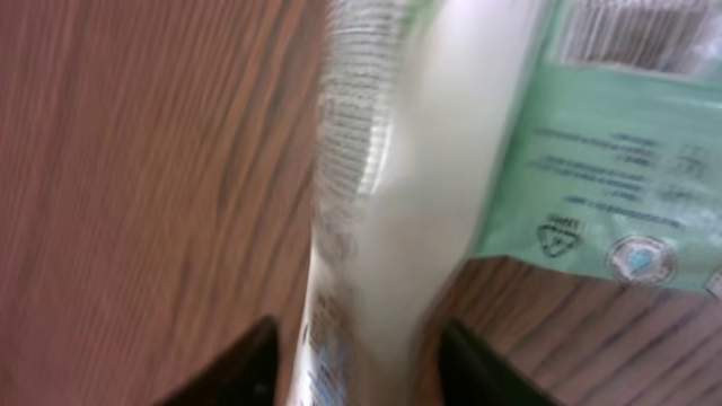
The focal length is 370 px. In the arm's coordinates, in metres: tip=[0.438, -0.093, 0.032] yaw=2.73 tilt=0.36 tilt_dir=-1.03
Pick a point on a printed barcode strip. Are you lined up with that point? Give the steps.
Printed barcode strip: pixel (640, 34)
Where the gripper would land: (389, 276)
Gap right in the image ≈ 0.064 m
Gap up in the image ≈ 0.077 m
Image right, in the arm's axes = (cos(yaw), sin(yaw)) = (cos(2.73), sin(2.73)) = (-0.916, 0.400)
Image up, in the arm's axes = (-sin(yaw), cos(yaw)) = (-0.400, -0.916)
Move = gap right × image right + gap up × image up = 0.064 × (-0.916, 0.400) + 0.077 × (-0.400, -0.916) = (-0.089, -0.045) m
Goal = tip + move = (0.438, -0.093) + (-0.089, -0.045) = (0.349, -0.138) m
Length of the move = √((-0.089)² + (-0.045)²) = 0.100 m
Lined up (within 0.02 m)? 0.100 ≥ 0.02, so no
